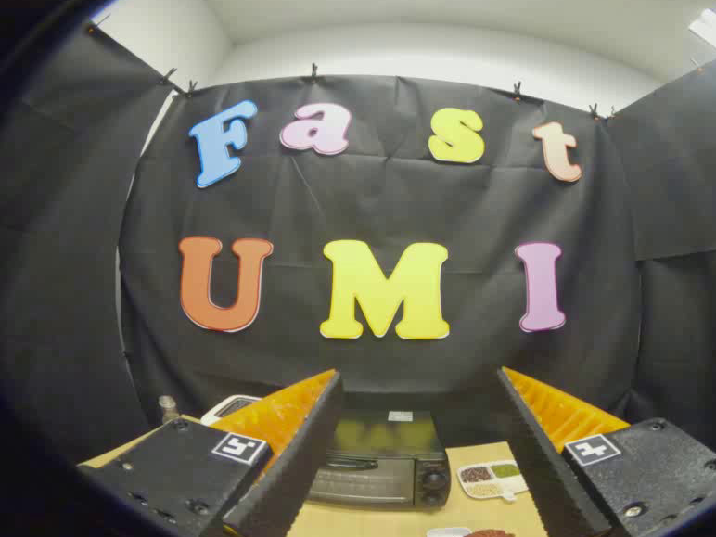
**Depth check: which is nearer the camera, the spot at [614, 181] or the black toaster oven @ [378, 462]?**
black toaster oven @ [378, 462]

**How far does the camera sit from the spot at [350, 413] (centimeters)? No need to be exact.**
56

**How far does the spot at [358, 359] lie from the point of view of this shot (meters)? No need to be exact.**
0.74

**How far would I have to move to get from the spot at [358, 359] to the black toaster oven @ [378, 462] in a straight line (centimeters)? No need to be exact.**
39

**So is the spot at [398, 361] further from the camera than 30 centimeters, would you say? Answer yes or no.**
Yes

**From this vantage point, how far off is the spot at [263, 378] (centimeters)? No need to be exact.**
74

